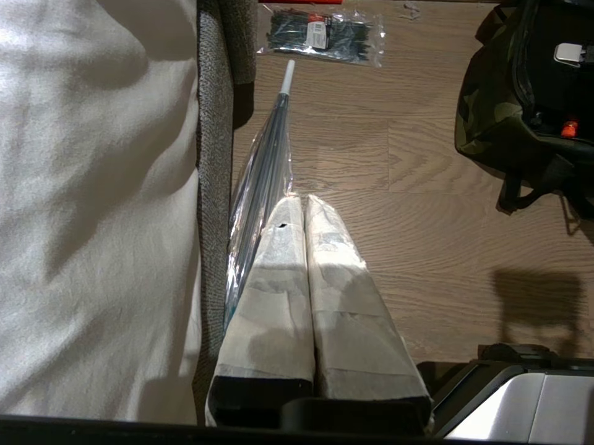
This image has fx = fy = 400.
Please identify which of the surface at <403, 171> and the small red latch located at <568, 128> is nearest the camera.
small red latch located at <568, 128>
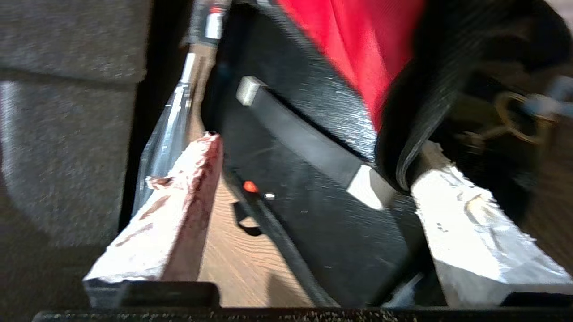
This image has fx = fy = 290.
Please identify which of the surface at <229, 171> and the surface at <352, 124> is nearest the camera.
surface at <352, 124>
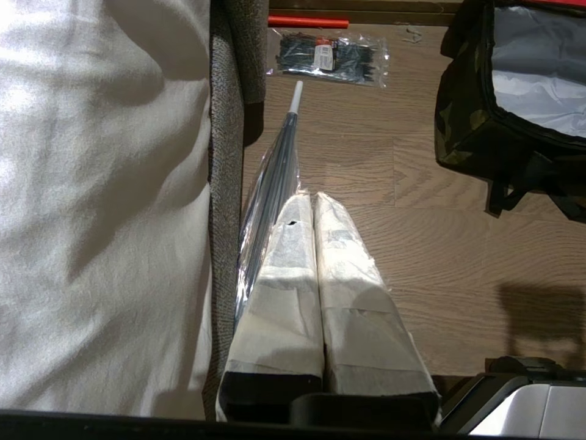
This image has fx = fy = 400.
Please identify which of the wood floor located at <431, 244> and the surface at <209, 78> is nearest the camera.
surface at <209, 78>
